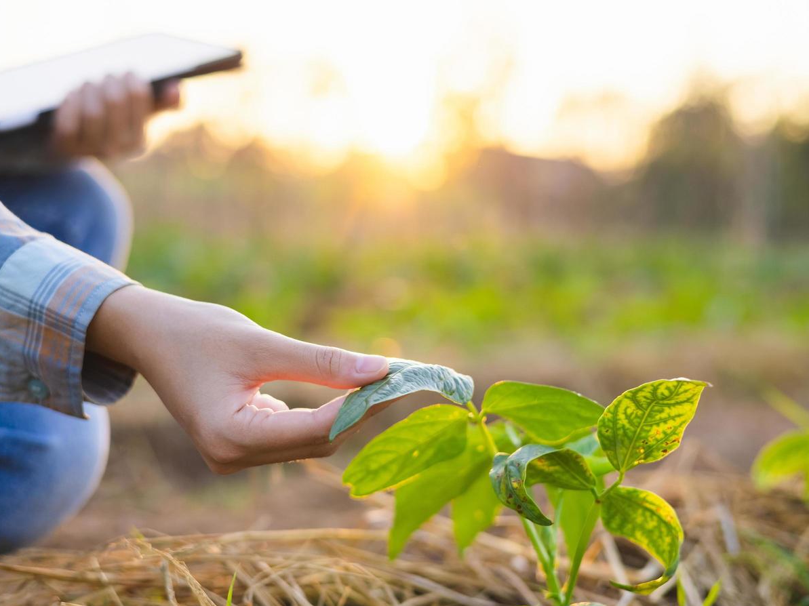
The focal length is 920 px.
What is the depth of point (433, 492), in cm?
50.6
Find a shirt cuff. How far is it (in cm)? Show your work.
Position in the image: (51, 330)
Edge pixels: (41, 238), (57, 409)
Size in pixels = sqrt((57 - 41)^2 + (409 - 238)^2) = 172 px
Real size ≈ 8.3 cm
Depth = focal length * real size / size in pixels = 920 * 8.3 / 172 = 44.4 cm
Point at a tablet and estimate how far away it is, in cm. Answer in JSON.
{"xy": [55, 82], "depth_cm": 73.9}
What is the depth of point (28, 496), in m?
0.608
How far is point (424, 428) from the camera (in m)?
0.458
